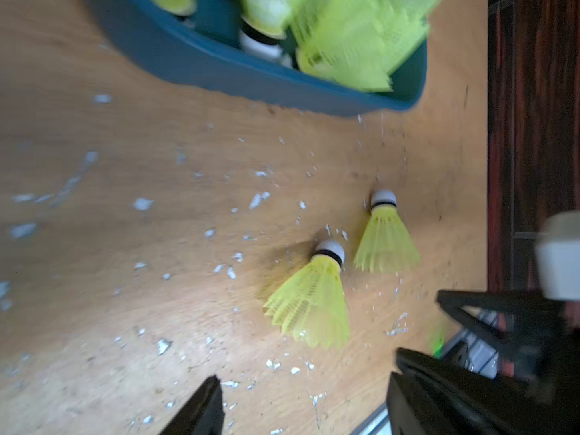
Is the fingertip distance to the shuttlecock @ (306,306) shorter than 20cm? Yes
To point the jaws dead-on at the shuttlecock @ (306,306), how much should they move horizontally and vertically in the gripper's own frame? 0.7cm right; 5.8cm down
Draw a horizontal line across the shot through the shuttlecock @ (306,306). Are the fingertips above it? No
